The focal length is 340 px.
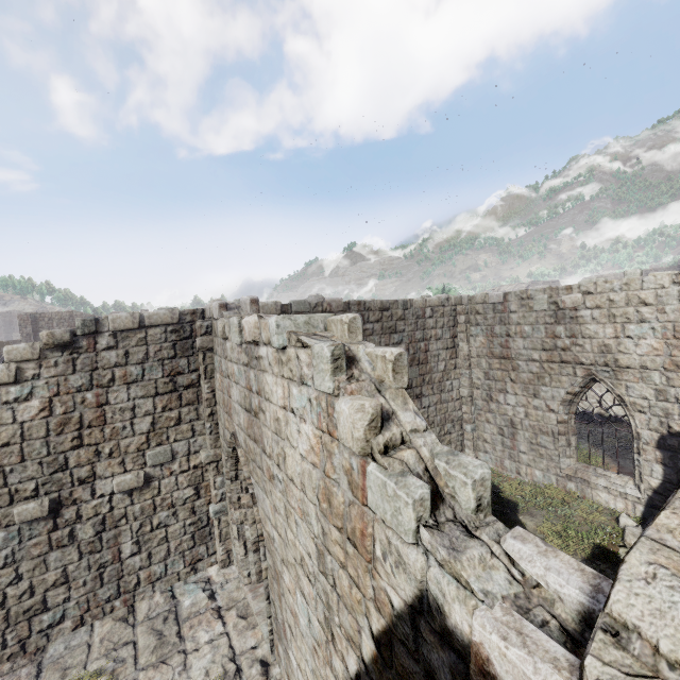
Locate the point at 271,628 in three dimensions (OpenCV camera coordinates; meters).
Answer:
(-1.30, 5.46, 6.43)

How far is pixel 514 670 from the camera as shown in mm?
1545

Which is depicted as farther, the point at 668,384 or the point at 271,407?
the point at 668,384

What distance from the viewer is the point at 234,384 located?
6.66m

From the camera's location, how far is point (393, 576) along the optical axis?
247cm

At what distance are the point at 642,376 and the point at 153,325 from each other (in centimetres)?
1238

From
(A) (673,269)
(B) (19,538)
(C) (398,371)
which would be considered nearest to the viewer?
(C) (398,371)

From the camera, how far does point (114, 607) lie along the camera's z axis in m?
7.98

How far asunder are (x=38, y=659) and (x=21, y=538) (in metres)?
2.49

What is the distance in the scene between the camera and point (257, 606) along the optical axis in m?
7.59

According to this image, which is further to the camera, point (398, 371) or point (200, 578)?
point (200, 578)

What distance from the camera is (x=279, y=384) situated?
4.39 meters

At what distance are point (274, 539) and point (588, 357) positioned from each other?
31.7 feet

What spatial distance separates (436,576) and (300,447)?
6.95ft

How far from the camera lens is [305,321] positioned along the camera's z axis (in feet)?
13.5

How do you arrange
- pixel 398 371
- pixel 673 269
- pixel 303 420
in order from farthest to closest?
pixel 673 269
pixel 303 420
pixel 398 371

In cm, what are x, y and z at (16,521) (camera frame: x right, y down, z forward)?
(-668, 374, 702)

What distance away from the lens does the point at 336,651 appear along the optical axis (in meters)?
3.72

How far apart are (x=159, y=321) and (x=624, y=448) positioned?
1722 cm

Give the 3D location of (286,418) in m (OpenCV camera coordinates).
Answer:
(-0.67, 0.98, 4.26)

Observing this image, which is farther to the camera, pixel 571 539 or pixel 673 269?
pixel 673 269

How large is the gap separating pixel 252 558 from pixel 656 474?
10.5m

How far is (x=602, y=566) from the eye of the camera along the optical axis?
7.79m
